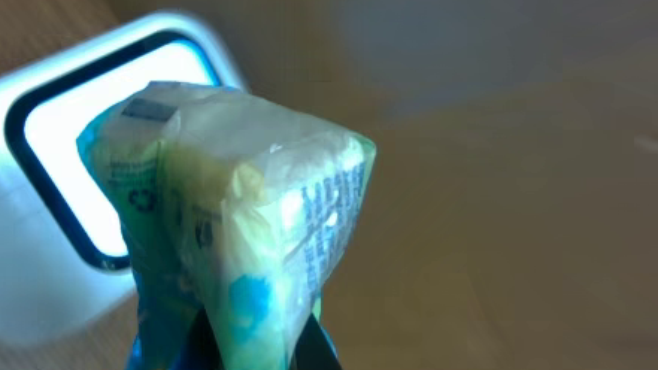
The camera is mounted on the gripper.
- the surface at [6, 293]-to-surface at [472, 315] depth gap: 11.5 centimetres.
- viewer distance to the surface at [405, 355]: 32.0 centimetres.
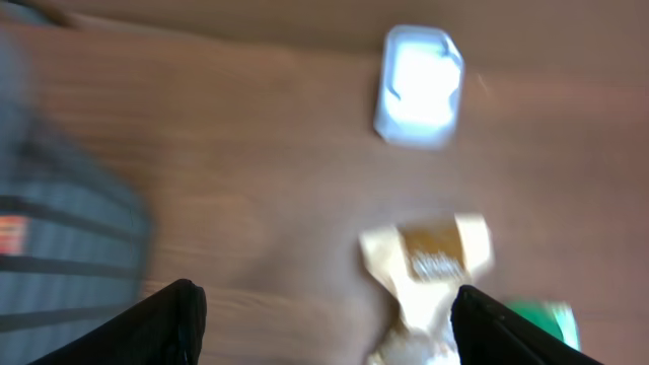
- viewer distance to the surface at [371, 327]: 40.3 centimetres.
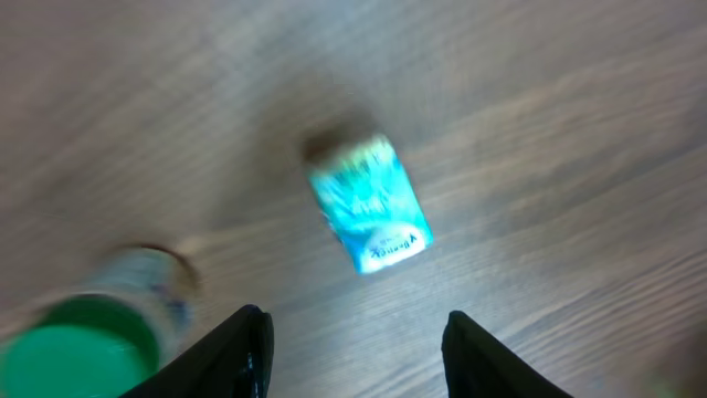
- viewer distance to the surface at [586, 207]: 25.4 centimetres.
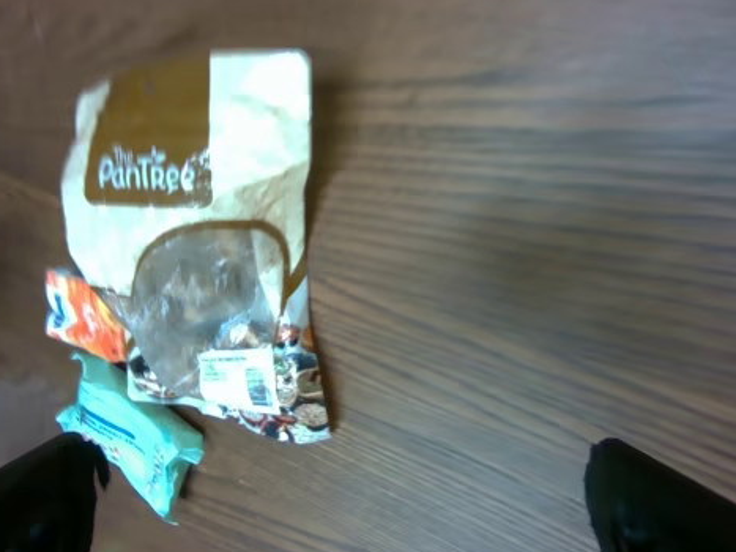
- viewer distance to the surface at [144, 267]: 25.1 centimetres.
